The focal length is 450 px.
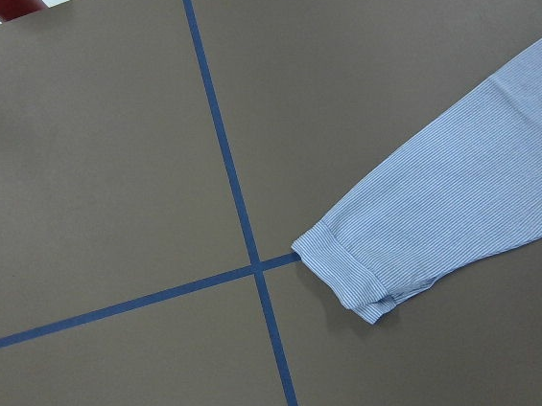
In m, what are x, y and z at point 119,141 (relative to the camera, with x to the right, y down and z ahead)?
(-0.176, -0.072, 0.523)

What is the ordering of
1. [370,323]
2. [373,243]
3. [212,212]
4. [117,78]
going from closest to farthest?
[370,323] → [373,243] → [212,212] → [117,78]

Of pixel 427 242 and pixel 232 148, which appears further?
pixel 232 148

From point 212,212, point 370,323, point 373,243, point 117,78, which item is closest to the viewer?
point 370,323

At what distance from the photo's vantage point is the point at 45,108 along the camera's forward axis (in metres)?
0.545

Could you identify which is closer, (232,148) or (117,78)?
(232,148)

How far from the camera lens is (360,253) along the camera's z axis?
1.484 feet

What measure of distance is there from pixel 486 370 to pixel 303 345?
175 millimetres

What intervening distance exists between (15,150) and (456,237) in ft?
1.667

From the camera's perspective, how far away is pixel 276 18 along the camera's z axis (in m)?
0.533

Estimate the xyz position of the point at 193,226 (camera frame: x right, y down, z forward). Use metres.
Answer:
(-0.084, 0.026, 0.488)

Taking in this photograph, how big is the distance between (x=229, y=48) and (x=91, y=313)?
33.8cm

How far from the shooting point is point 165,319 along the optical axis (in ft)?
1.537

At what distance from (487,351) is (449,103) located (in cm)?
25.9

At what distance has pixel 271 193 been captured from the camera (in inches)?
19.09

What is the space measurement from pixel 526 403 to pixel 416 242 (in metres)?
0.177

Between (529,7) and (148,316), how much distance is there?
542mm

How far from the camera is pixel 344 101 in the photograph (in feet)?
1.633

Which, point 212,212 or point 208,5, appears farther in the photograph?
point 208,5

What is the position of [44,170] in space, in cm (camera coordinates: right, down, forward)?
(-26.4, -3.7, 52.6)

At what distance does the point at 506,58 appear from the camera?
485mm

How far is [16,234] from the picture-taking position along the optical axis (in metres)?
0.512

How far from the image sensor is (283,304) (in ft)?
1.499
